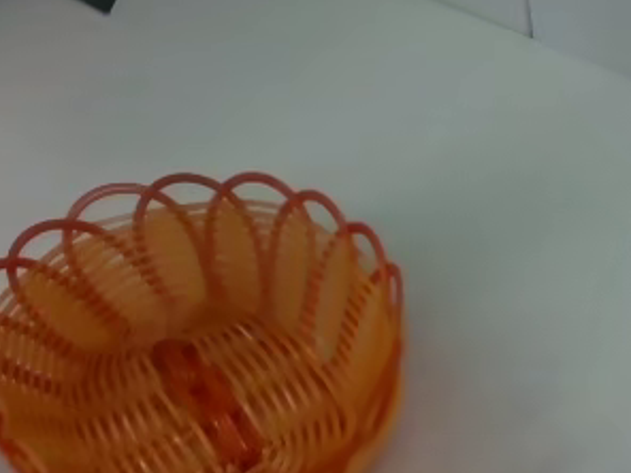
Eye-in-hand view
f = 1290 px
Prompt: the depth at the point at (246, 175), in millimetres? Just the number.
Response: 536

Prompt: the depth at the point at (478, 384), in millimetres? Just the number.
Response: 426

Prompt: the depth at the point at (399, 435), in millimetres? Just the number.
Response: 414

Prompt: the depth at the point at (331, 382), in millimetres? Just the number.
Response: 428

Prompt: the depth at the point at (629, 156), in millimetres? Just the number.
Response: 522

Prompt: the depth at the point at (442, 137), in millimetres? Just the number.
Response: 565

